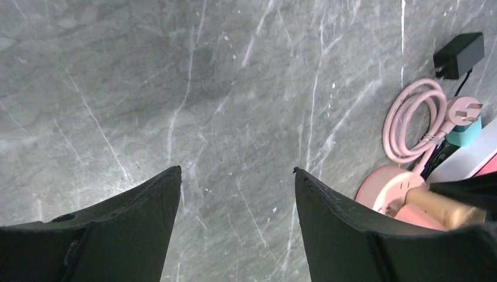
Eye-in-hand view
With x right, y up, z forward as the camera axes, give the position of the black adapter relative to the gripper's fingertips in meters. (0.253, 0.120, 0.142)
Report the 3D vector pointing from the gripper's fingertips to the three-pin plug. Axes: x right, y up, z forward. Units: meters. (0.285, 0.059, 0.169)
